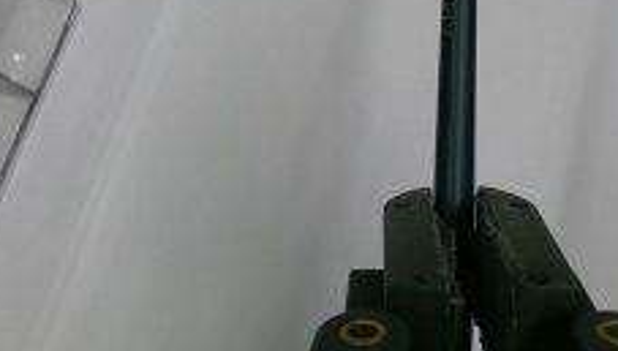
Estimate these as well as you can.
**What distance separates the dark brush handle at 458,39 from the camera? Use a full sentence.**
The distance from the camera to the dark brush handle at 458,39 is 92 millimeters.

**Depth estimate for pixel 295,257, please. Use a full sentence.**
Relative to the camera, pixel 295,257 sits at a depth of 202 millimeters.

**Determine whether pixel 349,175 is positioned farther from the camera than pixel 420,229. Reply YES or NO.**
YES

**Assess if pixel 292,316 is at a larger distance from the camera than pixel 496,281. Reply YES or NO.**
YES

